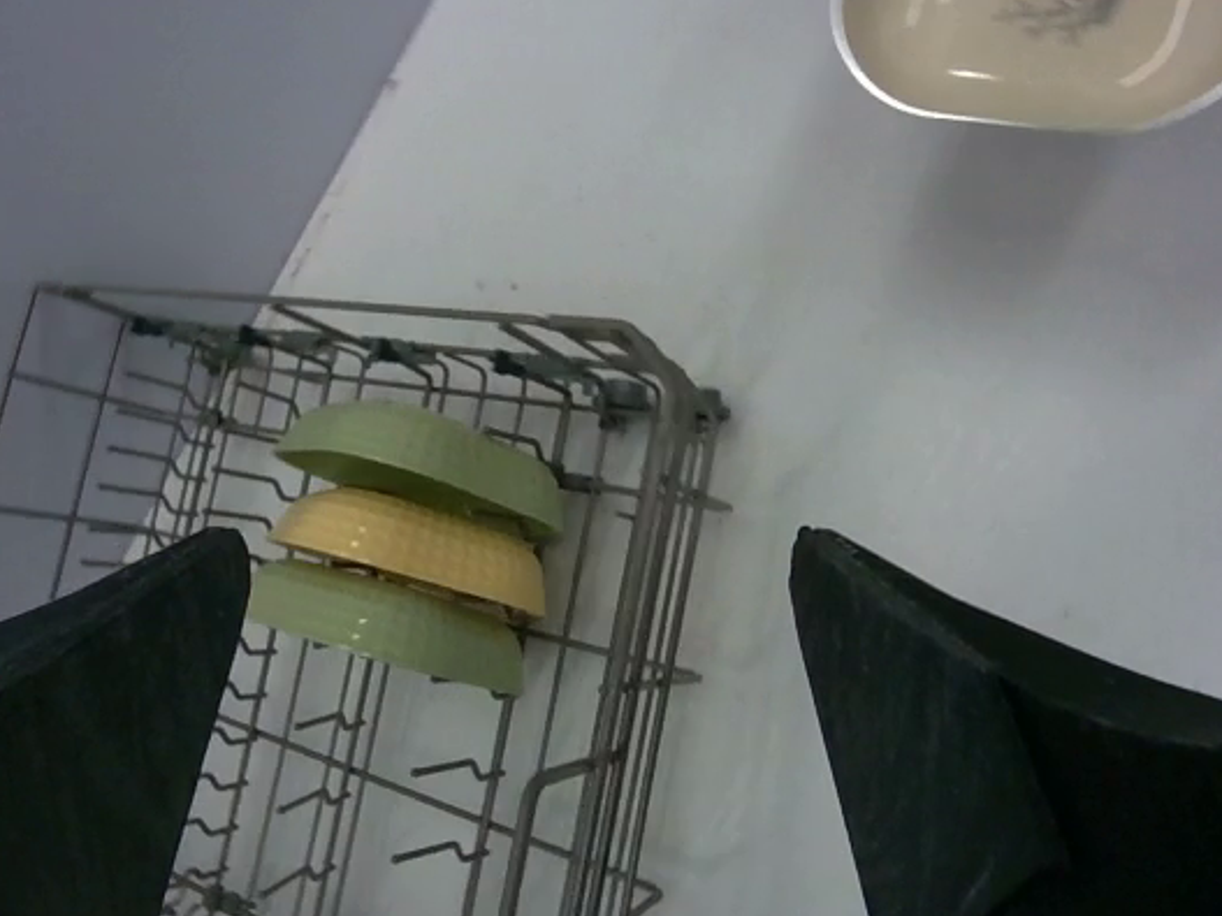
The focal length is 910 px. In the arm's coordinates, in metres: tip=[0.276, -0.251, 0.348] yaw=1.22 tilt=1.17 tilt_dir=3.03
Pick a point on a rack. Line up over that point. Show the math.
Rack: at (592, 808)
Where the gripper would land: (892, 611)
Gap right in the image ≈ -0.091 m
Gap up in the image ≈ -0.076 m
Image right, in the arm's axes = (cos(yaw), sin(yaw)) = (cos(1.22), sin(1.22)) = (0.344, 0.939)
Image up, in the arm's axes = (-sin(yaw), cos(yaw)) = (-0.939, 0.344)
Move = gap right * image right + gap up * image up = -0.091 * (0.344, 0.939) + (-0.076) * (-0.939, 0.344) = (0.040, -0.112) m
Goal = tip + move = (0.276, -0.251) + (0.040, -0.112) = (0.316, -0.363) m
Distance to move = sqrt(0.040^2 + (-0.112)^2) = 0.119 m
Already lined up (within 0.02 m)? 0.119 >= 0.02, so no
